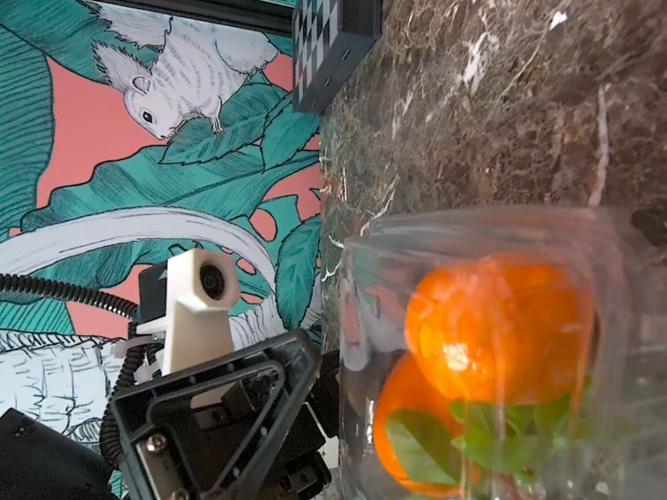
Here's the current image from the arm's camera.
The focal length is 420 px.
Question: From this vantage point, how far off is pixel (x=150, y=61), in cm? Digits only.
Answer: 63.5

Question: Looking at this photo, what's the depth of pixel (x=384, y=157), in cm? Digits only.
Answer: 36.9

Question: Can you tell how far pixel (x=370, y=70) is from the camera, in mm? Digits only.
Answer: 407

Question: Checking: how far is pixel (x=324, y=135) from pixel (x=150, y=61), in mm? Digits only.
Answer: 261

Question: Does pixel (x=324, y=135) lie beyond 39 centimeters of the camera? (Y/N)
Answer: Y

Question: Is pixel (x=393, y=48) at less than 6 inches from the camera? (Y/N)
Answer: N

